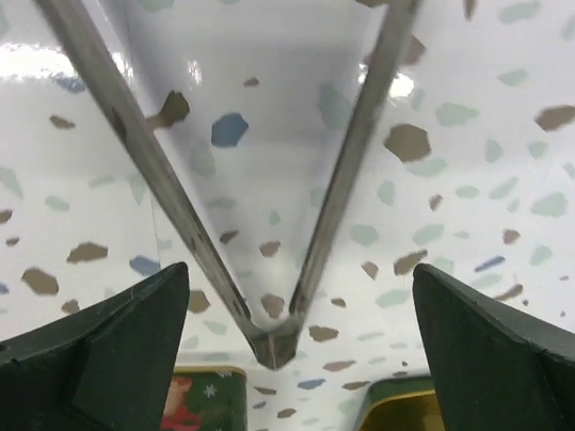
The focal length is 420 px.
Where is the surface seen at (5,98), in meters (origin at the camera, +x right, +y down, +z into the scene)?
(-0.094, -0.039, 0.144)

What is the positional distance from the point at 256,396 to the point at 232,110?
20.6 centimetres

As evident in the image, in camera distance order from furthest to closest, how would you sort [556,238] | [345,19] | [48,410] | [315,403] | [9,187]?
[315,403] > [556,238] > [9,187] > [345,19] > [48,410]

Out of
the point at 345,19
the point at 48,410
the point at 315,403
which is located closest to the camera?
the point at 48,410

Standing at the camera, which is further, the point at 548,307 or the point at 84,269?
the point at 548,307

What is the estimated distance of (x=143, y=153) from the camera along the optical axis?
0.16m

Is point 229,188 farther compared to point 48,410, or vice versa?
point 229,188

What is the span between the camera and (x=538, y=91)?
157 mm

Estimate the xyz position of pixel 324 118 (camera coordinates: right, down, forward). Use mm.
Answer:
(14, -36, 158)

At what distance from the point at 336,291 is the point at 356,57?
12.2 centimetres

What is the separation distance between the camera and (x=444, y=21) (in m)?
0.14

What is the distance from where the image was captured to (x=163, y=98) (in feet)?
0.49

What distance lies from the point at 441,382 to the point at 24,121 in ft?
0.53

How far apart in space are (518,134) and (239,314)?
15.9cm

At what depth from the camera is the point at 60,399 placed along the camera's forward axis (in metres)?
0.07

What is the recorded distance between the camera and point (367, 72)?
148 mm

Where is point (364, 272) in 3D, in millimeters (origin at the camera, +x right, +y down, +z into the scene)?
(39, 29, 213)

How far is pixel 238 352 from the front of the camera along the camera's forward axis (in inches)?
9.76

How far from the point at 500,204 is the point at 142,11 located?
6.58 inches

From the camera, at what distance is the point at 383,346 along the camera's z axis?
258mm

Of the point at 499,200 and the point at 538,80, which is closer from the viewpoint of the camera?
the point at 538,80

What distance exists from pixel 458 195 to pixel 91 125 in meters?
0.15

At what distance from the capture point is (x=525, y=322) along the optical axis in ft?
0.29
